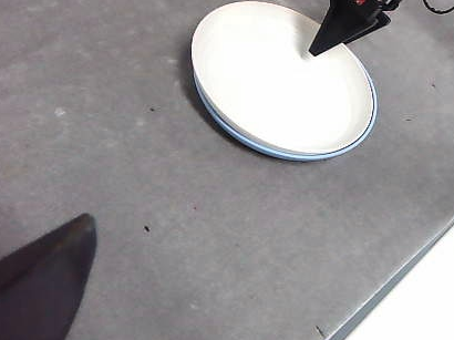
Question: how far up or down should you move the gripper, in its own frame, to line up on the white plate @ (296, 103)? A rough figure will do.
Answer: down 11 centimetres

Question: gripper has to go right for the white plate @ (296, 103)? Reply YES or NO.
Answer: YES

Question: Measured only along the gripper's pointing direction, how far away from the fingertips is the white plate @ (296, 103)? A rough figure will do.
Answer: about 39 centimetres

